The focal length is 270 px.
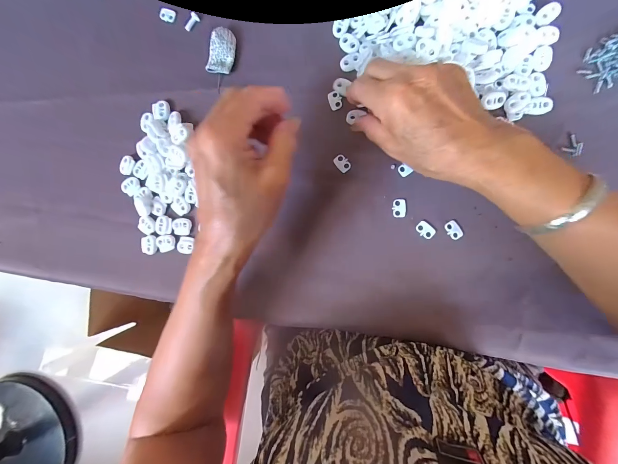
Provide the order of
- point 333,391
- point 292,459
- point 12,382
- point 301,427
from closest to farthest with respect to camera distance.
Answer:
point 292,459, point 301,427, point 333,391, point 12,382

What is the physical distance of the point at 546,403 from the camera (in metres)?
0.294

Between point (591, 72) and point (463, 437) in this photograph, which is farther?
point (591, 72)

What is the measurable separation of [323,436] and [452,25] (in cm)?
36.2

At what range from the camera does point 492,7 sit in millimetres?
258

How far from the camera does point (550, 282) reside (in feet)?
0.867

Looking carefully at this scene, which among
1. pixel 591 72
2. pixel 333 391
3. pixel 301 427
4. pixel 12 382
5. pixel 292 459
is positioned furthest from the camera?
pixel 12 382

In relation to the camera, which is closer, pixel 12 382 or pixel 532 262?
pixel 532 262

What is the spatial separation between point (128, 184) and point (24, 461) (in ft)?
4.171

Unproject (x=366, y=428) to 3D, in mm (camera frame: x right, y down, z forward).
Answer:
(38, 129, 180)

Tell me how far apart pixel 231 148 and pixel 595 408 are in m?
0.448

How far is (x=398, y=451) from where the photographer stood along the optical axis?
6.34 inches

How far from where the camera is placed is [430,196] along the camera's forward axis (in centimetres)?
27.5

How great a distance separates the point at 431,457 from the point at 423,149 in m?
0.204

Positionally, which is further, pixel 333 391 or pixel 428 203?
pixel 428 203

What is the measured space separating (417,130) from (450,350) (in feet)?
0.704

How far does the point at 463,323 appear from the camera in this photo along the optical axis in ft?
0.890

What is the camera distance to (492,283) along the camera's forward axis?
270 millimetres

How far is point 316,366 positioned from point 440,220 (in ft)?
0.676

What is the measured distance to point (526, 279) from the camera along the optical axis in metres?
0.267

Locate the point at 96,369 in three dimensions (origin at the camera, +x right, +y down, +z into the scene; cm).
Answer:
(-127.6, 82.5, 163.9)

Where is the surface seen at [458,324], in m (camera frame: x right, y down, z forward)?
(0.149, 0.092, 0.272)

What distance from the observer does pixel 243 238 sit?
19.3 cm
